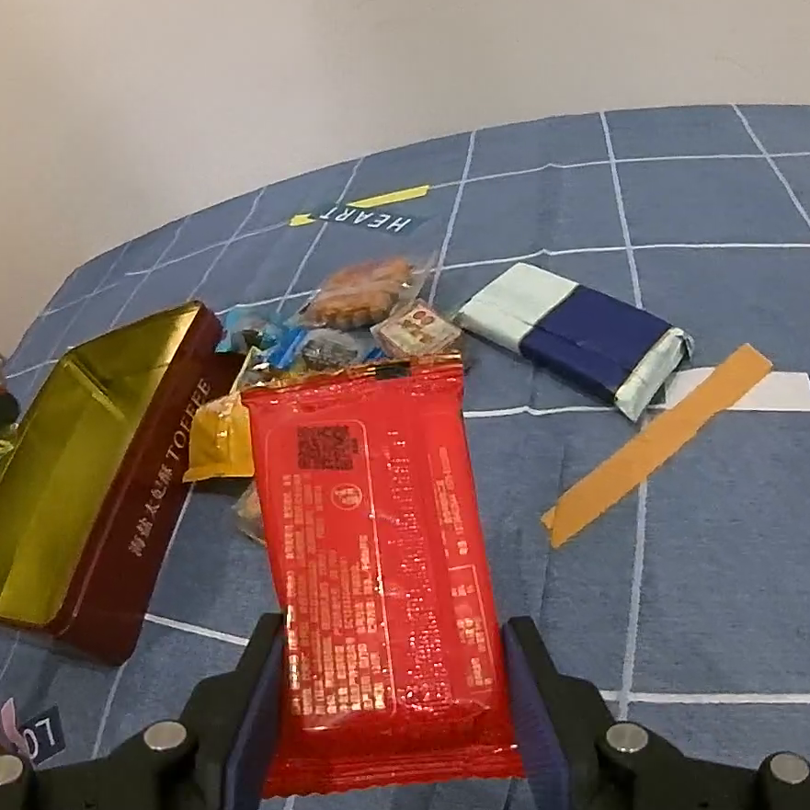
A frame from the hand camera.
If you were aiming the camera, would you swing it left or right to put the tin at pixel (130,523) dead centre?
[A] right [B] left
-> B
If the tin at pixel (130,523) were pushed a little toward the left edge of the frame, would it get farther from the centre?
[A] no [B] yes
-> B
